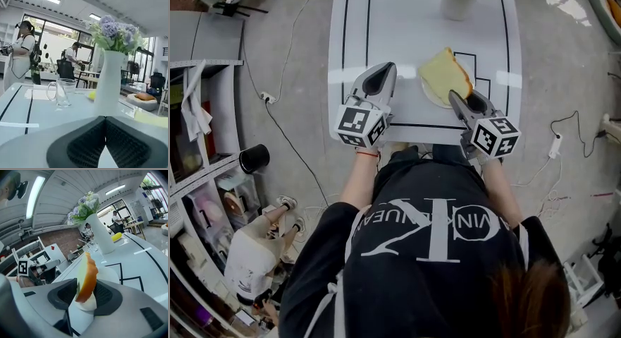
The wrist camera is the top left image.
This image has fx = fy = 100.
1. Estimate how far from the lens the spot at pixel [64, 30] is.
Roughly 4.273 m.
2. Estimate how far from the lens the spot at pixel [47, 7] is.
Roughly 3.378 m.
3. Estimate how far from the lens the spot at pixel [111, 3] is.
Roughly 2.372 m.
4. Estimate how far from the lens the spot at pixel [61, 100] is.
Roughly 0.416 m.
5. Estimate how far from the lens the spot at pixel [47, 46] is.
Roughly 4.274 m.
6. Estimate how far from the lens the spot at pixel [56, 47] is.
Roughly 4.405 m.
